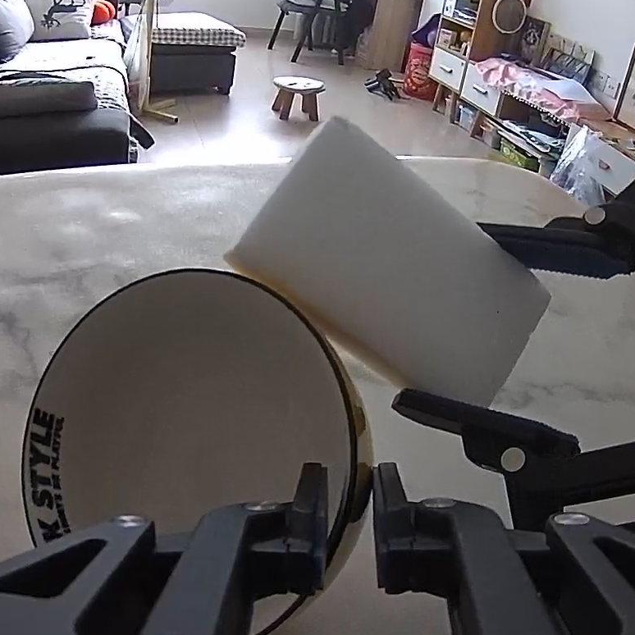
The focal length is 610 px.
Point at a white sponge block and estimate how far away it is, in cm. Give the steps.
Position in the image: (354, 235)
Edges: (278, 185), (518, 358)
Size in the image = √((518 - 278)² + (358 - 185)²) = 296 px
Actual size ≈ 9.8 cm
Depth = focal length · actual size / size in the image = 610 · 9.8 / 296 = 20.2 cm
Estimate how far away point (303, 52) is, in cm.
431.4
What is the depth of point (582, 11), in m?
2.611
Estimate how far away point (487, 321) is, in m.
0.200
